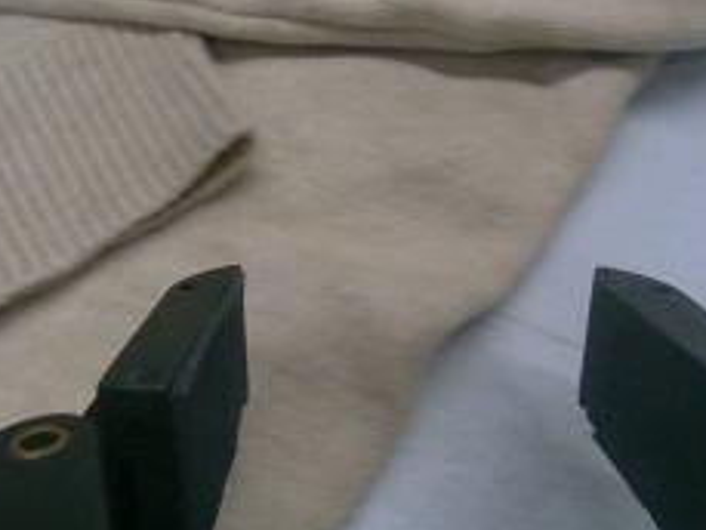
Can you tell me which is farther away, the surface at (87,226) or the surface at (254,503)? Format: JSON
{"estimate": "surface at (87,226)"}
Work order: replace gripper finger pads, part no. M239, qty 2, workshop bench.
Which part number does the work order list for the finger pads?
Part no. M239
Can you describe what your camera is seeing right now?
A beige knitted garment with a ribbed section lies on a pale bluish-grey surface, with two dark gripper fingers in the foreground.
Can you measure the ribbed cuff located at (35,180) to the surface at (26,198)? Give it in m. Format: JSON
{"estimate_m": 0.005}
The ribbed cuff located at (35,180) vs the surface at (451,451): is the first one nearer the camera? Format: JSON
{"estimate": false}
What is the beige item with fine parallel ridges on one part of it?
It looks like a knitted garment, such as a sweater.
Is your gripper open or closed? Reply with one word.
Open
